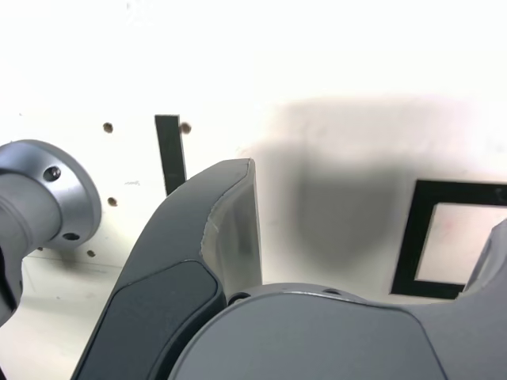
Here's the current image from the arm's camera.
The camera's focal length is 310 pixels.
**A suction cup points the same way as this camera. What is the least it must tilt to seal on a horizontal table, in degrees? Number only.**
26

